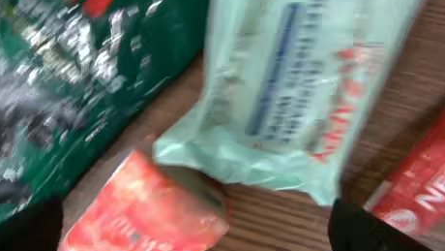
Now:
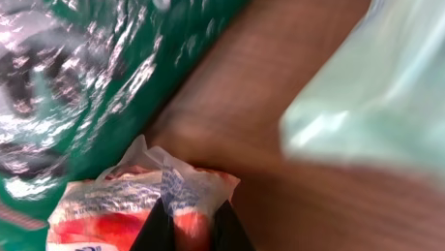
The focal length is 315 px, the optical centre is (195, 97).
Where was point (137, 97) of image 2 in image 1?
[90, 143]
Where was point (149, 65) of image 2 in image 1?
[100, 123]
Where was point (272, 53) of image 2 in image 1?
[171, 119]
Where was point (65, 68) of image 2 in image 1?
[43, 123]
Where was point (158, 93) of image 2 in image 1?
[104, 140]
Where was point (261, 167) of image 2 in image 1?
hidden
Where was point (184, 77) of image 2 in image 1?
[120, 131]
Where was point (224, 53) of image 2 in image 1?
[146, 118]
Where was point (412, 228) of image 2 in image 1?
[245, 215]
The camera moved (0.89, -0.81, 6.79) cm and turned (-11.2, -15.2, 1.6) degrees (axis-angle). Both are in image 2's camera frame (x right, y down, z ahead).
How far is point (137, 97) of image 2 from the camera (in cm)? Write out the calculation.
Same point in image 1: (90, 143)
Lens distortion: small
Corrected for the turn = (90, 143) rotated by (11.2, 15.2, -1.6) degrees = (178, 82)
Disparity in x = 178 - 137 = 41 px
Pixels from centre = 178 - 195 = -17 px
Depth = (focal length * move right - pixels from centre * move ahead) / disparity = (315 * 0.89 - (-17) * 6.79) / 41 = (280.35 - (-115.43)) / 41 = 395.78 / 41 = 9.7 cm
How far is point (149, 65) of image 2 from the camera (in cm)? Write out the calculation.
Same point in image 1: (100, 123)
Lens distortion: small
Corrected for the turn = (100, 123) rotated by (11.2, 15.2, -1.6) degrees = (186, 62)
Disparity in x = 186 - 149 = 37 px
Pixels from centre = 186 - 195 = -9 px
Depth = (focal length * move right - pixels from centre * move ahead) / disparity = (315 * 0.89 - (-9) * 6.79) / 37 = (280.35 - (-61.11)) / 37 = 341.46 / 37 = 9.2 cm
